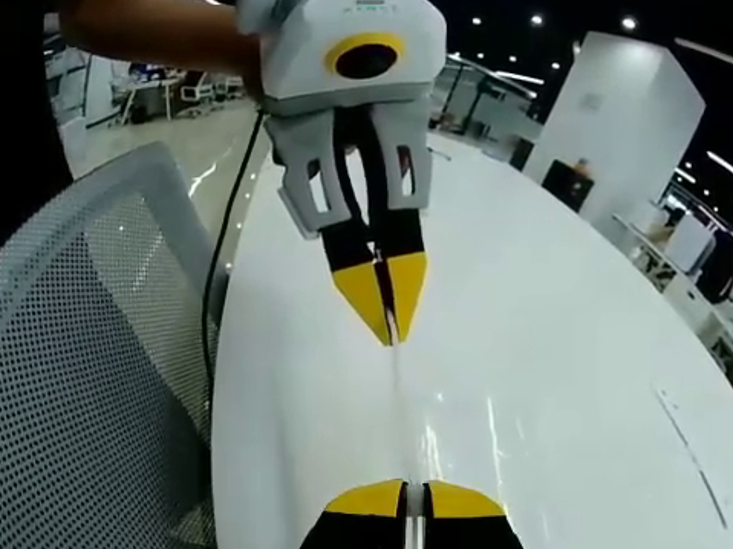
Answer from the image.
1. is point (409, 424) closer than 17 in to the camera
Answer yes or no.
Yes
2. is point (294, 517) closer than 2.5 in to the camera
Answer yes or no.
No
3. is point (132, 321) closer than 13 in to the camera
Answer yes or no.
Yes
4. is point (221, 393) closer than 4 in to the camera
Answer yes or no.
No
